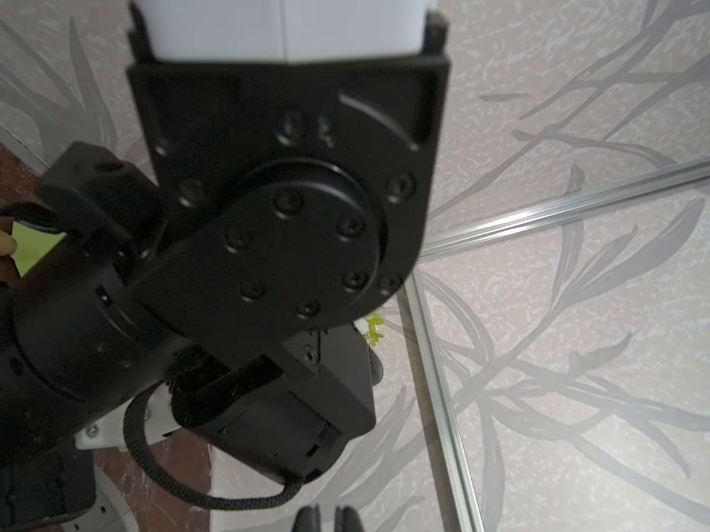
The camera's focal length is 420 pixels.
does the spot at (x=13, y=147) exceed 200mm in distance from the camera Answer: yes
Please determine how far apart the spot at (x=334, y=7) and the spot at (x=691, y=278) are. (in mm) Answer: ~810mm
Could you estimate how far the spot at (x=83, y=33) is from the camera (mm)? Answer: ~434mm
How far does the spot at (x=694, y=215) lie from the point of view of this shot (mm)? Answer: ~738mm
